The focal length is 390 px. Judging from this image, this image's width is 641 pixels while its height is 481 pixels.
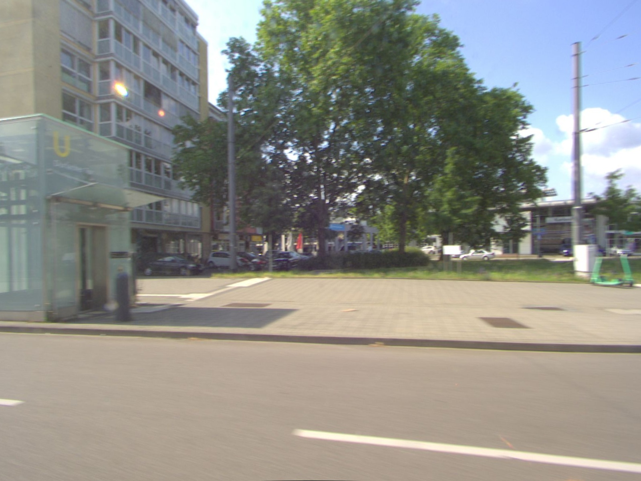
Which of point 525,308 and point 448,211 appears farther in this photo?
point 448,211

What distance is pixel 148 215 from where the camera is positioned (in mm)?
30250

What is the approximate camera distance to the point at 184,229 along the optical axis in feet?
115

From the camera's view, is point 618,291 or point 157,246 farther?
point 157,246

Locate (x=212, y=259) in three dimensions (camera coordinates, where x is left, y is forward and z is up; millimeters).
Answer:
(9874, 35746, -1681)

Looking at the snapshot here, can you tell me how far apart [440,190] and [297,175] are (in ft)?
47.0

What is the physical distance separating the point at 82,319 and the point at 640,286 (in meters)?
18.5

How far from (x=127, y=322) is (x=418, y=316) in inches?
248

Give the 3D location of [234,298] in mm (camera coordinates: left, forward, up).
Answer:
(2839, 12828, -1822)

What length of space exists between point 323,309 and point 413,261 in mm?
23710

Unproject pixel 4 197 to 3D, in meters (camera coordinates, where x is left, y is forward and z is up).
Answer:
(7.10, 8.63, 0.92)

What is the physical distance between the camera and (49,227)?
8.93m

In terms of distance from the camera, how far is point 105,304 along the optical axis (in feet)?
27.6

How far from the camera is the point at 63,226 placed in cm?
944

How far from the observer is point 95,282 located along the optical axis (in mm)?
10297

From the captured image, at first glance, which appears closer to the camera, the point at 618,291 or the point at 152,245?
the point at 618,291

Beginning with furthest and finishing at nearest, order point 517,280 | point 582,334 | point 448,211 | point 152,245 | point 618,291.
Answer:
point 152,245, point 448,211, point 517,280, point 618,291, point 582,334

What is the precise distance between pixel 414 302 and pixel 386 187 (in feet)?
60.6

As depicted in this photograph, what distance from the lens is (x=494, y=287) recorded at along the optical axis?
14809mm

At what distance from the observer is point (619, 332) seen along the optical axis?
7.16 meters

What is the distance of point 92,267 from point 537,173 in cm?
4051

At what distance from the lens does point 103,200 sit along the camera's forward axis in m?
9.85

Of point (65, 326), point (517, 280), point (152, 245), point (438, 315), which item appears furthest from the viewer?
point (152, 245)
